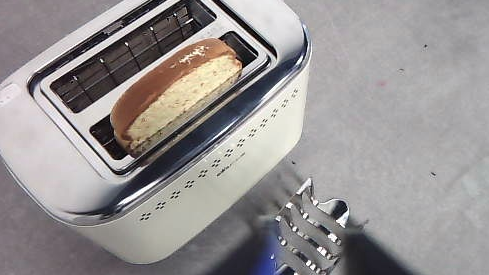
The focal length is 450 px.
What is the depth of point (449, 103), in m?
0.585
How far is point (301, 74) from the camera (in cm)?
39.0
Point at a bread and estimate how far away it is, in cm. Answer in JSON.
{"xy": [204, 69], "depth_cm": 32.0}
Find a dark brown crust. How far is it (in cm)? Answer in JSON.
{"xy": [155, 82], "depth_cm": 30.4}
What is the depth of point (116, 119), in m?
0.313
